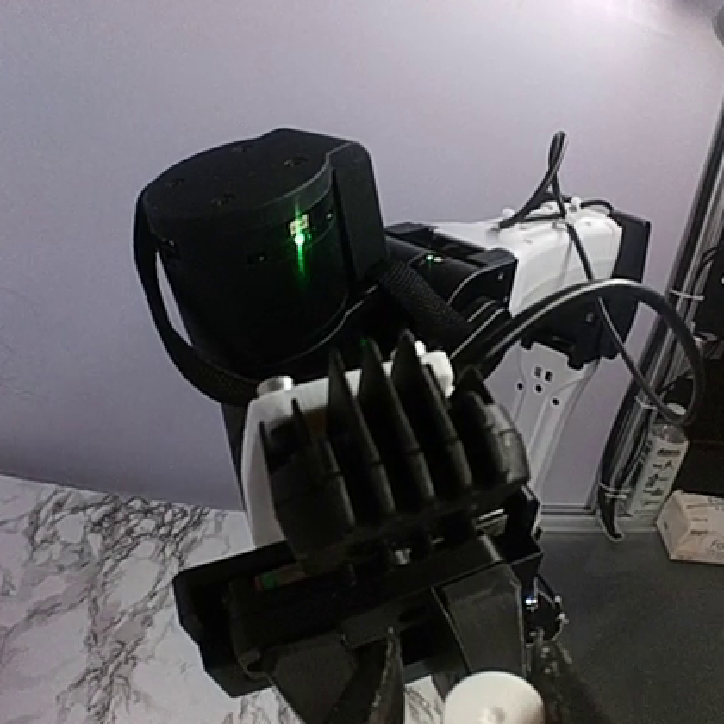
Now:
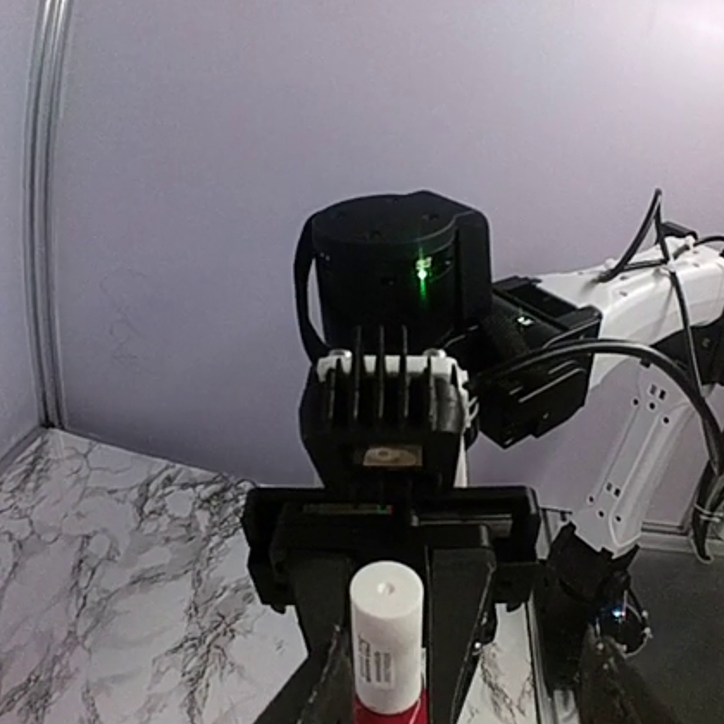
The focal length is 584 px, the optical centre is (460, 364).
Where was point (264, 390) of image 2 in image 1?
[146, 402]
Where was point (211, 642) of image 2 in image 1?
[113, 672]
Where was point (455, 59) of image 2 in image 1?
[320, 43]
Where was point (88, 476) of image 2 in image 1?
out of view
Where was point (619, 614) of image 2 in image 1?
[531, 602]
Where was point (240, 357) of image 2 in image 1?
[118, 370]
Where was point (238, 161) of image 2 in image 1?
[103, 164]
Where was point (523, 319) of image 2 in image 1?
moved
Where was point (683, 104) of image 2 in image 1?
[557, 76]
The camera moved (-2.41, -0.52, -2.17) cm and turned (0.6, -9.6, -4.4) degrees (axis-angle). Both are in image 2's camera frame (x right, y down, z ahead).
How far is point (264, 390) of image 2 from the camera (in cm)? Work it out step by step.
In image 1: (146, 402)
Lens distortion: too large to triangulate
Depth by eye ≈ 74.1 cm
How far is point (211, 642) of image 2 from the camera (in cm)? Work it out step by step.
In image 1: (113, 672)
Lens distortion: too large to triangulate
Depth by eye ≈ 49.9 cm
